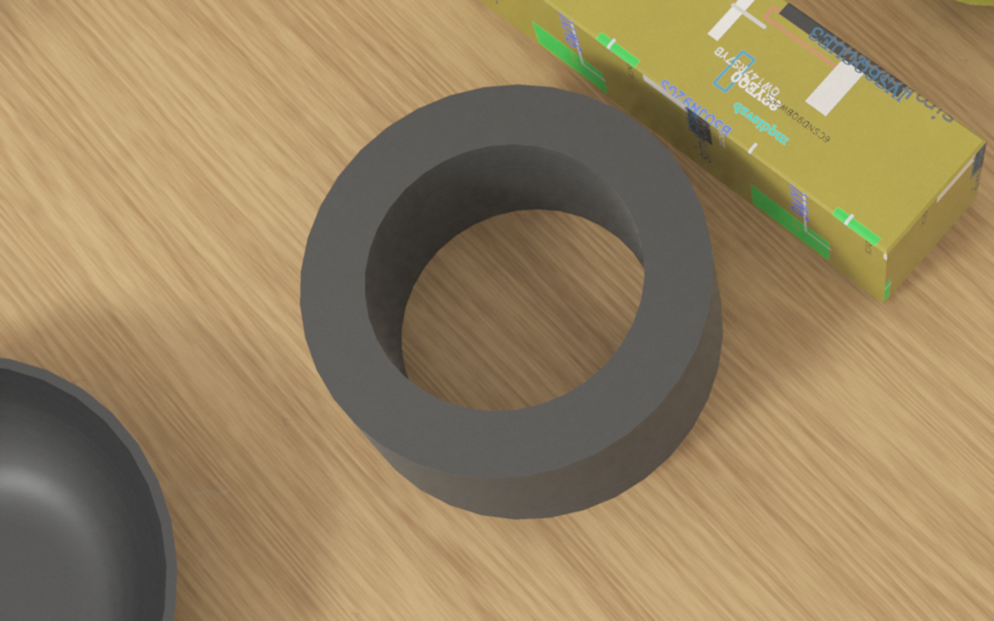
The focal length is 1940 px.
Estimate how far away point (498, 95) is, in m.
0.536
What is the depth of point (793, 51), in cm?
53.3
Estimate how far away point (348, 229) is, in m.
0.531
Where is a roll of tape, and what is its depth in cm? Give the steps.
Location: (464, 187)
Edges: (379, 133), (662, 462)
Apparent size = √((662 - 379)² + (462 - 133)²) = 434 px
Physical size ≈ 12.0 cm
Distance from the camera = focal length × physical size / apparent size = 1940 × 12.0 / 434 = 53.6 cm
